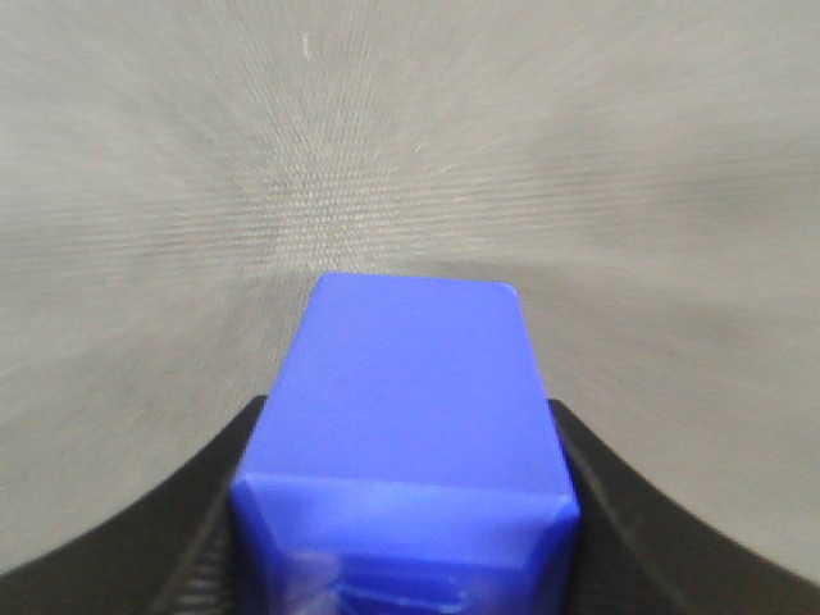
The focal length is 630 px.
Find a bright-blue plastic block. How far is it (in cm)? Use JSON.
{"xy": [402, 487], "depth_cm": 7.9}
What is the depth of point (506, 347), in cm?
11.4
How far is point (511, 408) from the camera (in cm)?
9.7
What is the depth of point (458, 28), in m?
0.191
